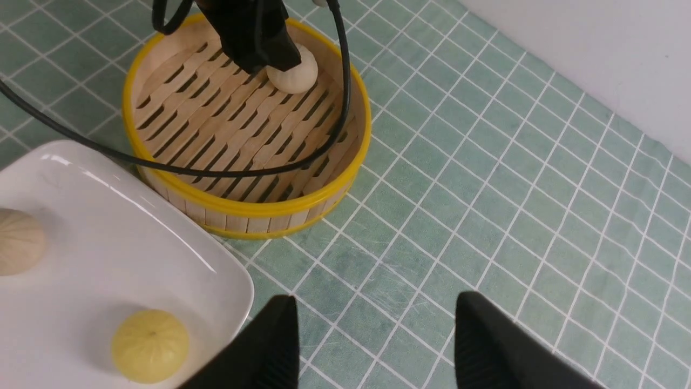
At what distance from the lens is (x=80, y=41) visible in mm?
512

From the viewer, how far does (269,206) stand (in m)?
0.411

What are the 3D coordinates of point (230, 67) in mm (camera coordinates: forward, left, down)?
(510, 131, -141)

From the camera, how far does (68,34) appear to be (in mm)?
513

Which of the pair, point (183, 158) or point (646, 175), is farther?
point (646, 175)

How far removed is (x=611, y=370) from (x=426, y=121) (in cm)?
32.9

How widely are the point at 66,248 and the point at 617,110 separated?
2.199 ft

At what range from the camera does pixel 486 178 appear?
566 millimetres

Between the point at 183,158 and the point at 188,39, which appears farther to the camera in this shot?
the point at 188,39

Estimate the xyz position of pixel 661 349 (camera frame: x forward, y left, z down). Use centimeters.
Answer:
(52.3, -32.5, 15.6)

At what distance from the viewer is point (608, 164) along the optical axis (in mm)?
624

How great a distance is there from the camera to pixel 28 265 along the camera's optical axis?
0.385 m

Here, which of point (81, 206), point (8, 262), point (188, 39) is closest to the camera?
point (8, 262)

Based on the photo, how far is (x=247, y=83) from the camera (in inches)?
20.09

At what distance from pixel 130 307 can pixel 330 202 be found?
7.61 inches

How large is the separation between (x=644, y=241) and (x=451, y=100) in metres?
0.283

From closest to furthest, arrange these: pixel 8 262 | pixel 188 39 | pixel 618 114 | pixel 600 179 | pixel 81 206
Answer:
pixel 8 262 → pixel 81 206 → pixel 188 39 → pixel 600 179 → pixel 618 114

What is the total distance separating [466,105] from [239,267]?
0.351 m

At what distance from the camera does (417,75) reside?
0.610 meters

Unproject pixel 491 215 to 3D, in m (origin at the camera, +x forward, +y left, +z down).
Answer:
(0.546, -0.151, 0.013)

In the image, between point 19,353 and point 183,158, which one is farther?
point 183,158

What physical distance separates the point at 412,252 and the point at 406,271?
0.023 m

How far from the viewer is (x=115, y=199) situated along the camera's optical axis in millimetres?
436
